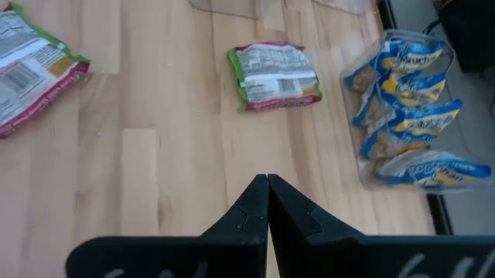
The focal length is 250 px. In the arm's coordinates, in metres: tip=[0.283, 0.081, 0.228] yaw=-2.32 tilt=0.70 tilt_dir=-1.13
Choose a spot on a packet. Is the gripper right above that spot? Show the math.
Packet: at (275, 74)
Going straight down, the gripper lands at: (198, 202)
Offset right in the picture ≈ 0.102 m
Offset up in the picture ≈ 0.192 m
Picture right, in the arm's axes = (cos(yaw), sin(yaw)) = (cos(-2.32), sin(-2.32)) = (-0.681, -0.732)
Picture up, in the arm's axes = (-sin(yaw), cos(yaw)) = (0.732, -0.681)
Move = offset right × picture right + offset up × picture up = 0.102 × (-0.681, -0.732) + 0.192 × (0.732, -0.681) = (0.071, -0.205) m
Target = tip + move = (0.283, 0.081) + (0.071, -0.205) = (0.354, -0.124) m
Length of the move = √(0.071² + (-0.205)²) = 0.217 m
Lined up (within 0.02 m)? 0.217 ≥ 0.02, so no
